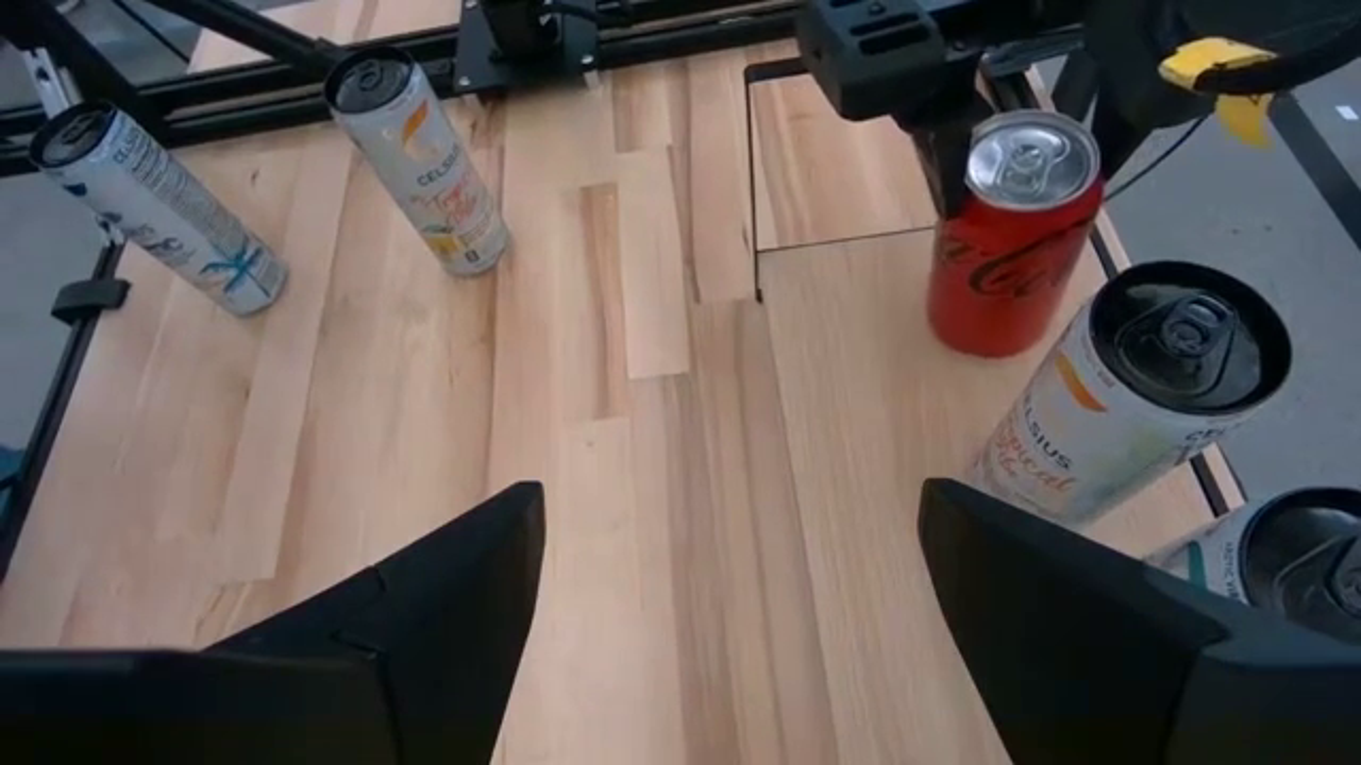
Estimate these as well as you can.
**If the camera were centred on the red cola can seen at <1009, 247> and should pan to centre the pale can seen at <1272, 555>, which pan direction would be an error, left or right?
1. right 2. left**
2

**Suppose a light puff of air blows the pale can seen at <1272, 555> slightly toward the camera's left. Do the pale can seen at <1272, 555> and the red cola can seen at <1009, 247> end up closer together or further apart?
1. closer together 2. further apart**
1

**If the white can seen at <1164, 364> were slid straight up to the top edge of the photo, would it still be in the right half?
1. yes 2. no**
1

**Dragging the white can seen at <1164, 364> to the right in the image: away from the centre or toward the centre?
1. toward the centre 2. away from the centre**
2

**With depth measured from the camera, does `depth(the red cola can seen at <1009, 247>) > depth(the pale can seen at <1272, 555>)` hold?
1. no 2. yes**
2

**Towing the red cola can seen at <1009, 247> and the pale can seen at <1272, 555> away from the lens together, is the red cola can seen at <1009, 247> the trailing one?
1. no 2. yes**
1

